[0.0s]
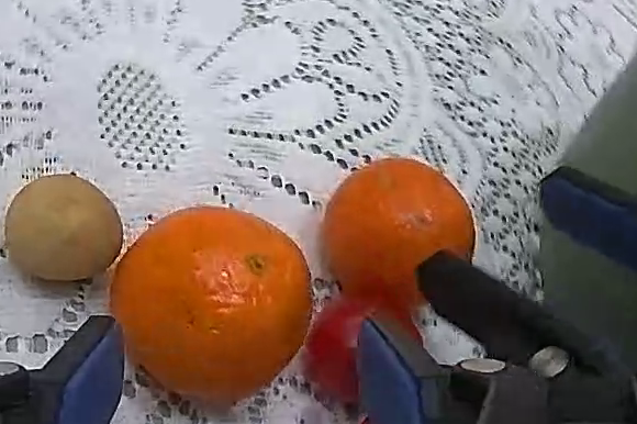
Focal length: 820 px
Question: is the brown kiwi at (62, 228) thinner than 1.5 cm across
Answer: Nope.

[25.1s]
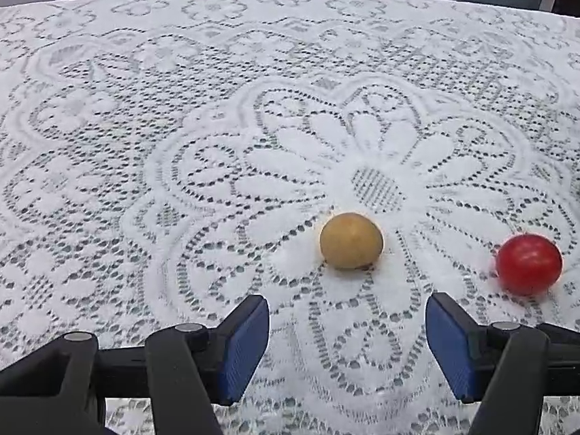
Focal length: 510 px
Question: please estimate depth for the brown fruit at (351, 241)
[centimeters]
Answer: 21.7 cm.

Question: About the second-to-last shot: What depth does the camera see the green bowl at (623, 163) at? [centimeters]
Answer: 22.6 cm.

